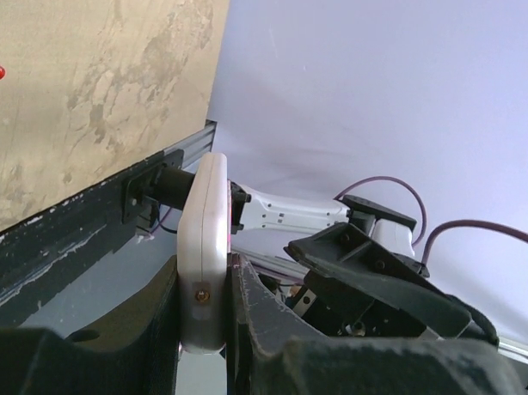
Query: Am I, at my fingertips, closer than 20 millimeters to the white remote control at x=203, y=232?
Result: No
